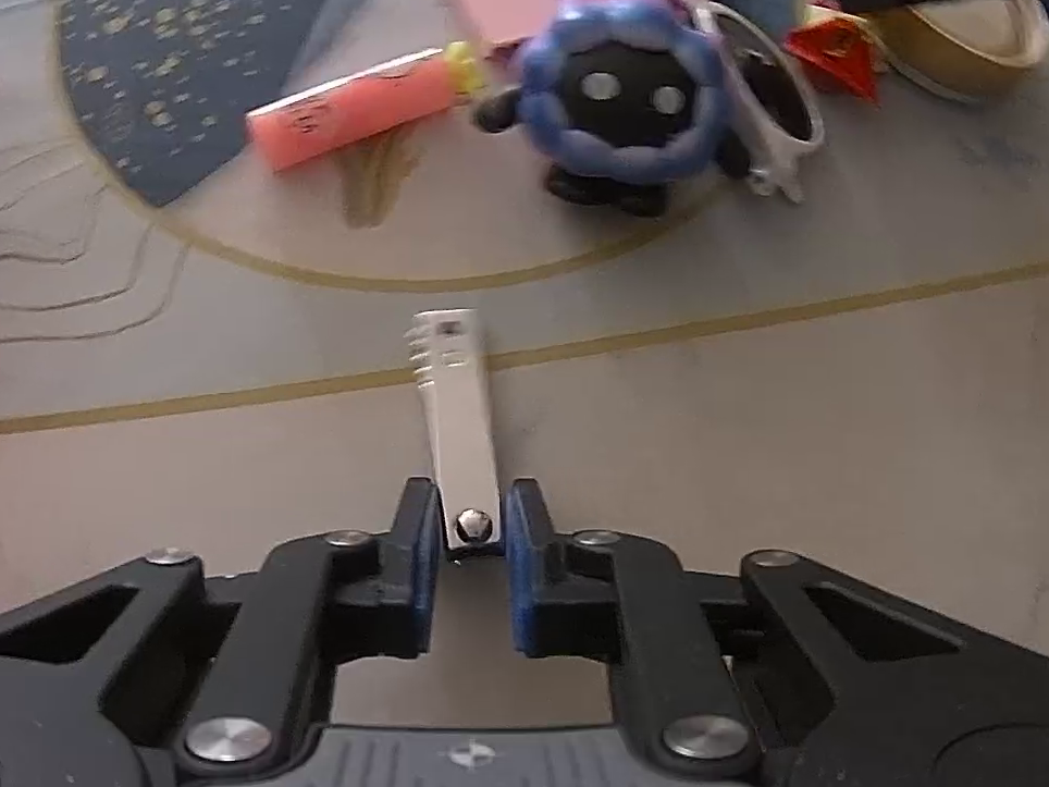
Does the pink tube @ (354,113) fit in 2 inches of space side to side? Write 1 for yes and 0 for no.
1
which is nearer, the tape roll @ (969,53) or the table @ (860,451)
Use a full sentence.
Looking at the tape roll @ (969,53) and the table @ (860,451), the camera sits closer to the table.
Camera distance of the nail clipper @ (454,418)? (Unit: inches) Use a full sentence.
From the viewpoint of this photo, the nail clipper @ (454,418) is 6.8 inches away.
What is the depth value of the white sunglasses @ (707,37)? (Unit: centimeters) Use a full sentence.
Relative to the camera, the white sunglasses @ (707,37) sits at a depth of 17.4 centimeters.
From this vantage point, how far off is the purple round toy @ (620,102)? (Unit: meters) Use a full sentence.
The estimated depth of the purple round toy @ (620,102) from the camera is 0.169 meters.
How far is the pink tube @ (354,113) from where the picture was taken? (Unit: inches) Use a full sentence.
The pink tube @ (354,113) appears at a camera distance of 7.8 inches.
